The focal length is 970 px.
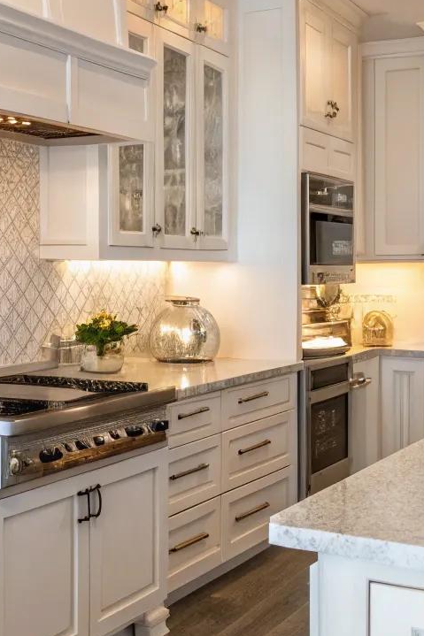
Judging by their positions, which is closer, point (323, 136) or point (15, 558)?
point (15, 558)

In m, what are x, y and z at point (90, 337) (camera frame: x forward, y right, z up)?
(3.78, -0.48, -0.08)

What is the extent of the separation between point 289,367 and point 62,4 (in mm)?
2193

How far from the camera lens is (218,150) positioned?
481cm

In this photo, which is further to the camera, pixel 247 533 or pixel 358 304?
pixel 358 304

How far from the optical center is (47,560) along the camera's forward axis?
291 centimetres

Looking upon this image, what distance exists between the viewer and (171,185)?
4.38m

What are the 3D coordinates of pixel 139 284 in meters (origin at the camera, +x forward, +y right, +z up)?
(4.68, -0.35, 0.16)

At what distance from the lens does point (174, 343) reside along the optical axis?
4.42 metres

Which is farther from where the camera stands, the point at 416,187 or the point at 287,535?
the point at 416,187

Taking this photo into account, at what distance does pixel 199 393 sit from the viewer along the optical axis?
383 cm

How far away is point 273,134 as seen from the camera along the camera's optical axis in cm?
491

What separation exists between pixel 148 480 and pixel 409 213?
325 centimetres

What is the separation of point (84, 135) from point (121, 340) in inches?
33.8

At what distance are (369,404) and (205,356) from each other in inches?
66.2

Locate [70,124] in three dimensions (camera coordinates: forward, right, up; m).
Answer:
(3.19, -0.47, 0.65)

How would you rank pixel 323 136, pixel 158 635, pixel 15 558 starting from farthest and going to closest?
1. pixel 323 136
2. pixel 158 635
3. pixel 15 558

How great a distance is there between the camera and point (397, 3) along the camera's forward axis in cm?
545

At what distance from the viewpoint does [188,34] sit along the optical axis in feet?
14.5

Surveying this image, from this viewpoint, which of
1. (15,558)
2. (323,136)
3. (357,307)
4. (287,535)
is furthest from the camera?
(357,307)

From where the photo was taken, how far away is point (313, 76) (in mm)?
5082

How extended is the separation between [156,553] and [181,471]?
39cm

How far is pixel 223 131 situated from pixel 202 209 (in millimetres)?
471
